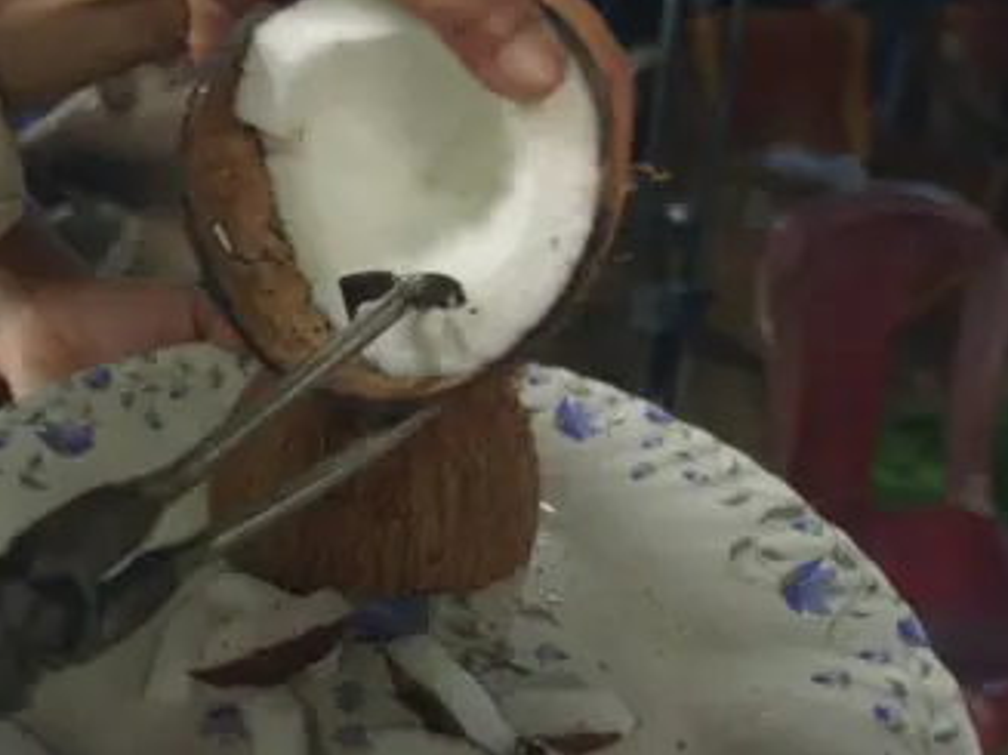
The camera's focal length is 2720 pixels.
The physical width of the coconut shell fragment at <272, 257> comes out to 4.3 inches.
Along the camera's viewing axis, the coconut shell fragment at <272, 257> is 27.5 inches out.
